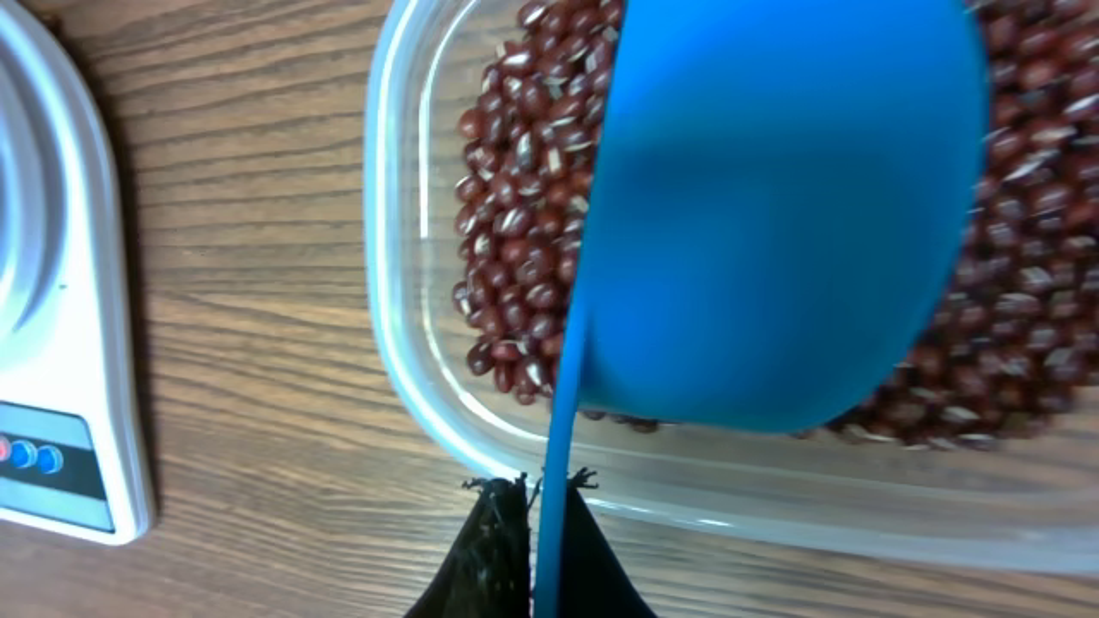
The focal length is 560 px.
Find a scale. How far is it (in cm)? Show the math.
Position in the image: (74, 469)
Endpoints: (77, 72), (77, 536)
Size in pixels = 536 - 72 = 464 px
Physical size: about 18.7 cm
Depth = focal length * physical size / size in pixels = 560 * 18.7 / 464 = 22.6 cm
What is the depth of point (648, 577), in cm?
18.8
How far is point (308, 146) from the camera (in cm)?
19.3
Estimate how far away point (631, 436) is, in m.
0.180
